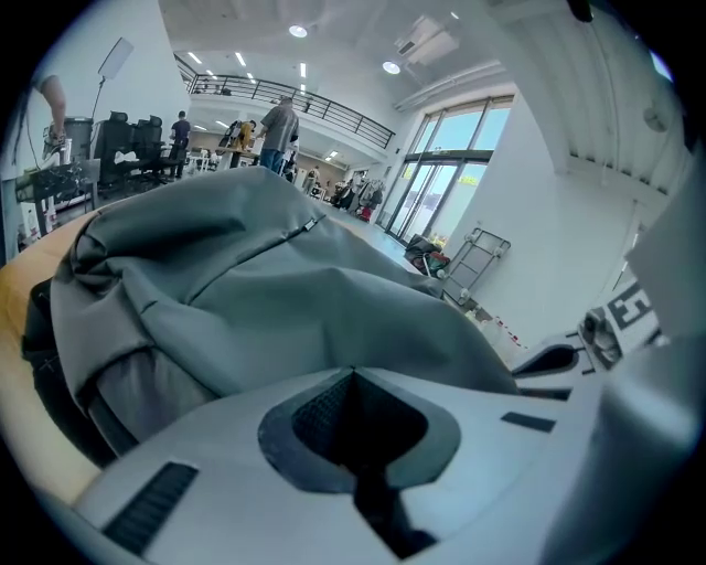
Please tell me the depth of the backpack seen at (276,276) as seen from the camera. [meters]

0.15 m

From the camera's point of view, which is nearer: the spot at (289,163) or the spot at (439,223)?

the spot at (289,163)

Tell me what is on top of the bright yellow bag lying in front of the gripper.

The bag in front of the gripper is dark grey, not bright yellow, and nothing is clearly resting on top of it.

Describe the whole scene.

A large dark grey bag lies on a light wooden surface right in front of the camera, with pale gripper parts across the bottom of the view. Behind it is a bright, high-ceilinged indoor space with white walls, tall windows and a railed upper level. Several people are standing in the background near black chairs and tables.

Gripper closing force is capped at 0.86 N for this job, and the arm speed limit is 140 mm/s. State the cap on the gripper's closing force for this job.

The gripper's closing force is capped at 0.86 N.

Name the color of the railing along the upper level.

Black

